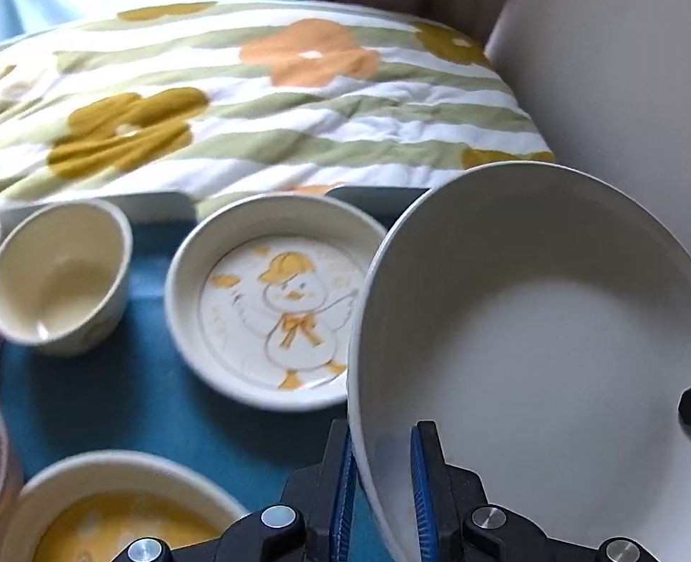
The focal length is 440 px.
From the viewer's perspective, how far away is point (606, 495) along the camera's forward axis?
5.28 inches

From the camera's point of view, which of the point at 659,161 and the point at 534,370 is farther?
the point at 659,161

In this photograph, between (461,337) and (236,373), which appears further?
(236,373)

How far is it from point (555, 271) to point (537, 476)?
7.8cm

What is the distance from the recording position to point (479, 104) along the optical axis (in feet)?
2.824

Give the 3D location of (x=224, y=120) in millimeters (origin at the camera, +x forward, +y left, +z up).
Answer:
(701, 210, 277)

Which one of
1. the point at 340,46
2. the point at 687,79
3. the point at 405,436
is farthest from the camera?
the point at 340,46

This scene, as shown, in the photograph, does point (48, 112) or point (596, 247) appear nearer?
point (596, 247)

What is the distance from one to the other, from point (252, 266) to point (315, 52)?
0.714 m

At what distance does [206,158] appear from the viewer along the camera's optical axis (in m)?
0.627

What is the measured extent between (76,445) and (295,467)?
0.509 feet

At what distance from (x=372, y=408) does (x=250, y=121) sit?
0.684m

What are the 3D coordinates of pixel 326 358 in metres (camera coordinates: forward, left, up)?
(0.305, 0.014, -0.054)

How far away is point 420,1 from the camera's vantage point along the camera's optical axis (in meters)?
1.129

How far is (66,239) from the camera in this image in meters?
0.280

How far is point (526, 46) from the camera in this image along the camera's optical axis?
0.998 meters

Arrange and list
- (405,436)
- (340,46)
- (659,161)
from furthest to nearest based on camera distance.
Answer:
1. (340,46)
2. (659,161)
3. (405,436)

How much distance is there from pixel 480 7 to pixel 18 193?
123.3cm

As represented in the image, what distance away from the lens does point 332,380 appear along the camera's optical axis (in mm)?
295

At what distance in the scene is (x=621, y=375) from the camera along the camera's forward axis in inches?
5.87

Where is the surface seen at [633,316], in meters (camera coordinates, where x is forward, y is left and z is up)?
(0.156, -0.120, -0.013)

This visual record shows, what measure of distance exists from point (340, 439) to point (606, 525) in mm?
120

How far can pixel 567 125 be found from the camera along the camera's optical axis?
88.9 cm
